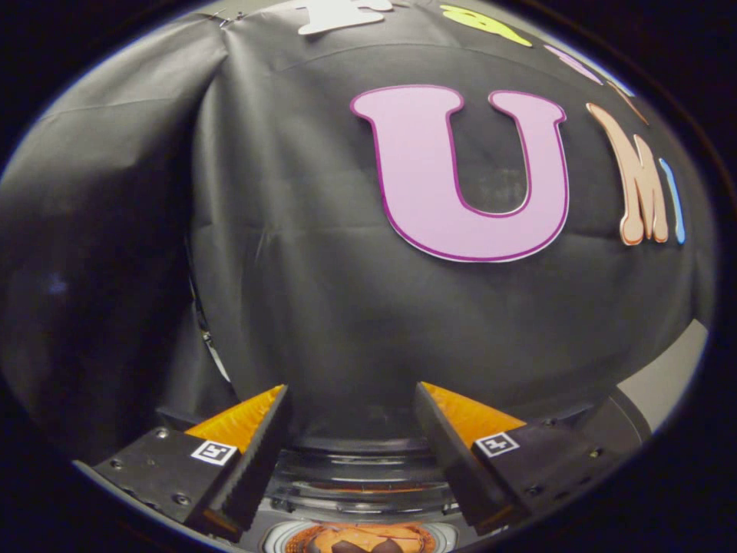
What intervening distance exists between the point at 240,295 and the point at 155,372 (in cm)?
16.7

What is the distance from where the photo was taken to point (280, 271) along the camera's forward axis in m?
0.321

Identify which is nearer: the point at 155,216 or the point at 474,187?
the point at 155,216

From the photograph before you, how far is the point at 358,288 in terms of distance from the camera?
0.336 metres

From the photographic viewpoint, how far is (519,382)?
33.0cm

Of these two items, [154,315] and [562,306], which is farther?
[562,306]

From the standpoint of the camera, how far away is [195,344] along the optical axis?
275 mm

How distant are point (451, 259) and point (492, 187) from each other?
4.96 inches

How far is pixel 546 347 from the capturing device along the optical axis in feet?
1.050

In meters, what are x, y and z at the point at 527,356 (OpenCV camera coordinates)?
(0.259, 0.143, 0.327)

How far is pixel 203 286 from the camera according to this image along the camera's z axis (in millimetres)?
275

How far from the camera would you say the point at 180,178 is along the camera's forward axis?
21.9cm

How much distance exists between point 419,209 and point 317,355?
0.904 ft

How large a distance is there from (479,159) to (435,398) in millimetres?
313

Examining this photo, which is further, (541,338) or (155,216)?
(541,338)

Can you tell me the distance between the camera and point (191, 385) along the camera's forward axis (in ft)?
0.808

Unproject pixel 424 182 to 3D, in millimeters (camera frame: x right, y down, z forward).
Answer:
(72, -136, 292)

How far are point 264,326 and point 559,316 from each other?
44.4cm

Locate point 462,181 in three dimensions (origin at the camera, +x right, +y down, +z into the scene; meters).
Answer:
(0.122, -0.140, 0.288)

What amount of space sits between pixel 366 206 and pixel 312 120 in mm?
159

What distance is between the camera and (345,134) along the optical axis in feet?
0.913
